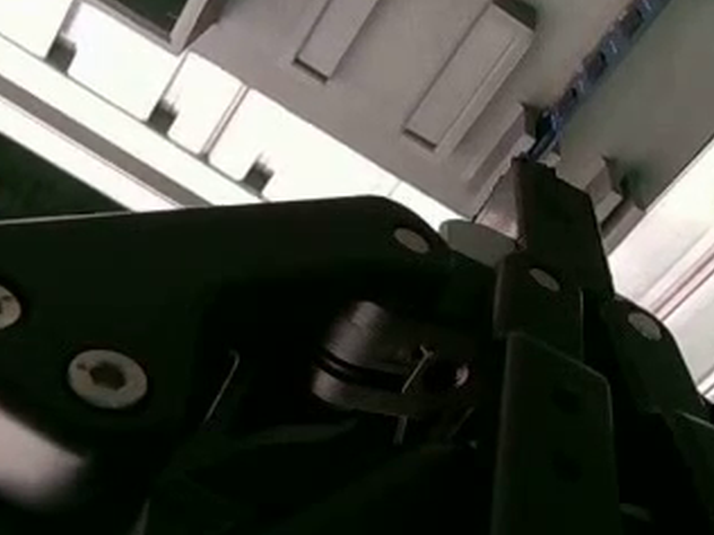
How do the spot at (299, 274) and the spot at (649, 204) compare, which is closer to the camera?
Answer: The spot at (299, 274)
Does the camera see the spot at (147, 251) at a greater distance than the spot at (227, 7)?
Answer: No
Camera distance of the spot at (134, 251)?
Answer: 9.5 centimetres
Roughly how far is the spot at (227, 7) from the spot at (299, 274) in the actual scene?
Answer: 22.2 centimetres
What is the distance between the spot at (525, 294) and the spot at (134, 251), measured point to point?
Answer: 5.1 centimetres
